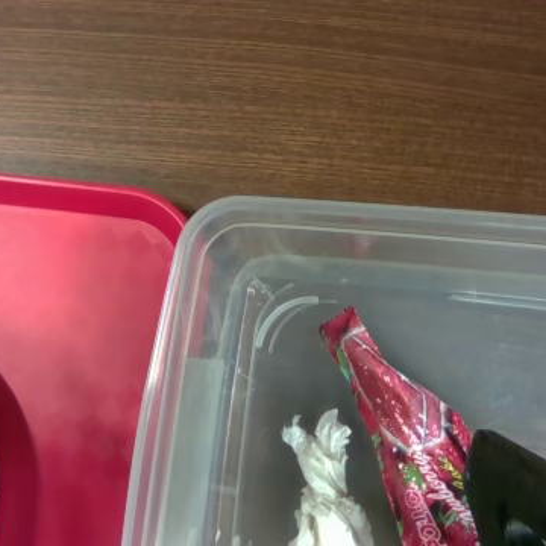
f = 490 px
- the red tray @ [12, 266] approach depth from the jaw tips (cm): 17.5
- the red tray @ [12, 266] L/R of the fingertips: left
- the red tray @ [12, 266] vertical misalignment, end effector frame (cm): down by 3.9
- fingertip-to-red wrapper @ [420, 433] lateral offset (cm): right by 8.3
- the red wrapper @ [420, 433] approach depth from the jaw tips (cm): 9.3
